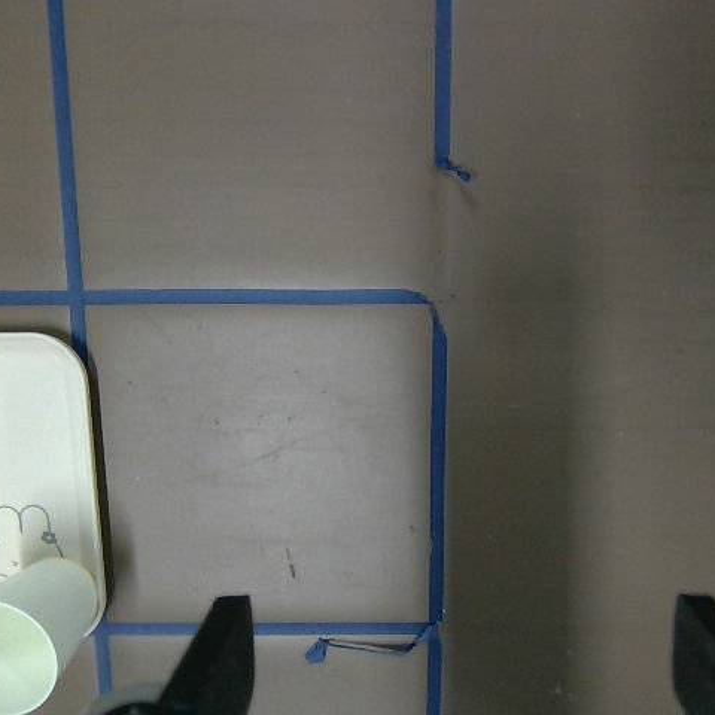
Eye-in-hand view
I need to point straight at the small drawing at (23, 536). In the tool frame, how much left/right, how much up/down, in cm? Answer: 29.0 left; 10.2 down
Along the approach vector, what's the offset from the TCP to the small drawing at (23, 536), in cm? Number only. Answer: 31.0
